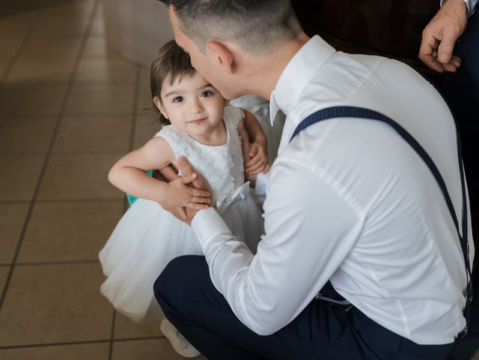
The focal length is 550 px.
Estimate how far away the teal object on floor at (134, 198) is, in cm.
179.5
